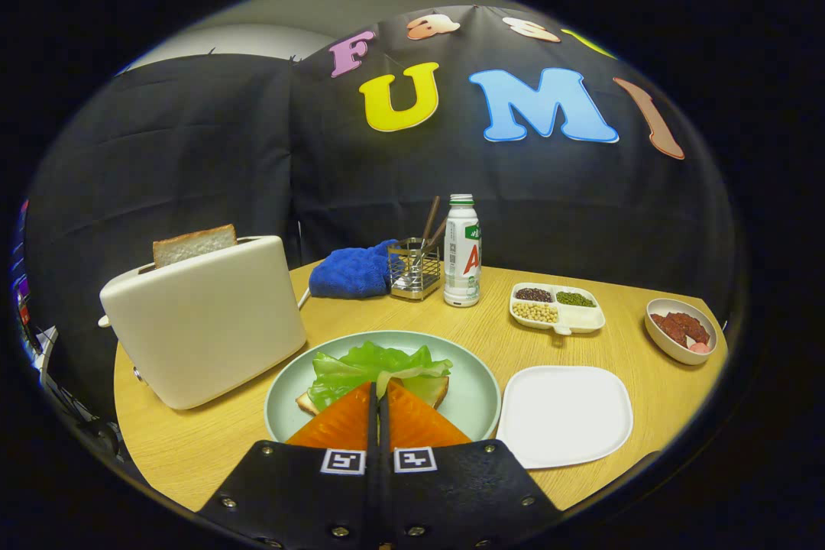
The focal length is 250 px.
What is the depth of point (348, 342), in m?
0.283
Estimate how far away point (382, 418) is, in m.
0.100
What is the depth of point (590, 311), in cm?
28.9
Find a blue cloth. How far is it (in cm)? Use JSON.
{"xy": [351, 276], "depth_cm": 47.4}
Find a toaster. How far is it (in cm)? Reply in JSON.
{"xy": [202, 314], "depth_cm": 19.0}
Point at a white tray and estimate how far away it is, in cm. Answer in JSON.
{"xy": [582, 319], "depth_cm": 27.7}
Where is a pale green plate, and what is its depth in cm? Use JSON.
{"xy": [470, 407], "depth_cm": 18.7}
